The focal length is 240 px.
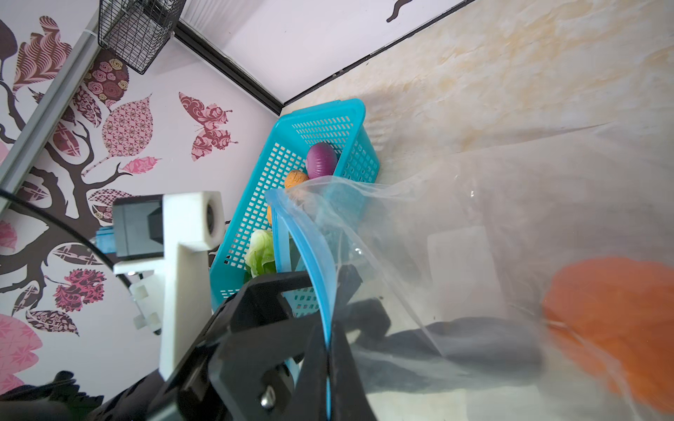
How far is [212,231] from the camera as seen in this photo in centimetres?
13.2

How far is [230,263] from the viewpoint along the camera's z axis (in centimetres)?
46.7

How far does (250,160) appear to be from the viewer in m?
0.780

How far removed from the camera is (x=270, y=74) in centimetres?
71.5

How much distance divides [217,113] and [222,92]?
6.3 cm

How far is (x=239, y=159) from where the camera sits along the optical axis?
2.482 feet

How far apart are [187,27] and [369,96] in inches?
21.51

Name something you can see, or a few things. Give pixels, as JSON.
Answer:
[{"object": "zipper strip", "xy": [313, 241]}]

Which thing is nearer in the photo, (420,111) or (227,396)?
(227,396)

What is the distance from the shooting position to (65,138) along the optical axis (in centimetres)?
50.7

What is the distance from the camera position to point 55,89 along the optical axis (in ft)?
1.560

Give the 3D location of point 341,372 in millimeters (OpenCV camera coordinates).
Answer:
(4, 46, 67)

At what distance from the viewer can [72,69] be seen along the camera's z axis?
0.493m

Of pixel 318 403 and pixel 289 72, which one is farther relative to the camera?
pixel 289 72

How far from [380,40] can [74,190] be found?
73.8cm

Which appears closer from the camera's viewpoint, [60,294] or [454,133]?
[454,133]

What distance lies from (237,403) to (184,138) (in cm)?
70.7

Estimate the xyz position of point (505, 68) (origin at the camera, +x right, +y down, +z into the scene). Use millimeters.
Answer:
(223, -153, 294)
